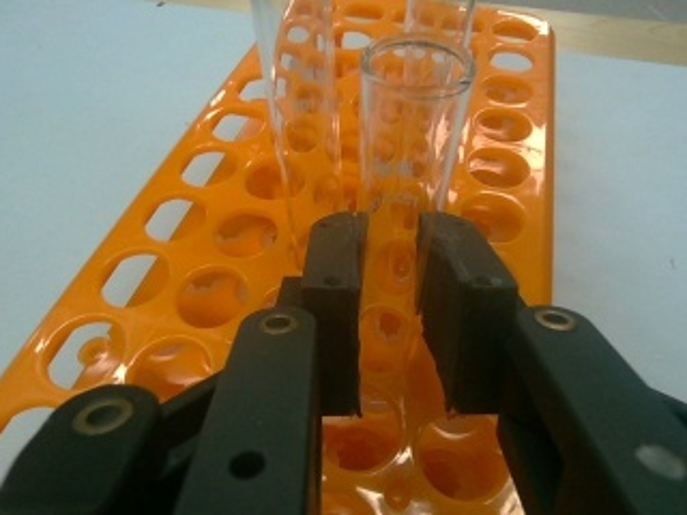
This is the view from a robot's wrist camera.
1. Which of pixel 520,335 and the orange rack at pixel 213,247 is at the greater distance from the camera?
The orange rack at pixel 213,247.
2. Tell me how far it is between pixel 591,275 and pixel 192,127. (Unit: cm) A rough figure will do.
16 cm.
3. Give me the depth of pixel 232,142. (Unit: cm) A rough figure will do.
16 cm.
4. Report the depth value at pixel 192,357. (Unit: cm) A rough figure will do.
11 cm.
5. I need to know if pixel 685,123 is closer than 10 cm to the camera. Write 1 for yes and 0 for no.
0
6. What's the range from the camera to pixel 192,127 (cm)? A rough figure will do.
17 cm.
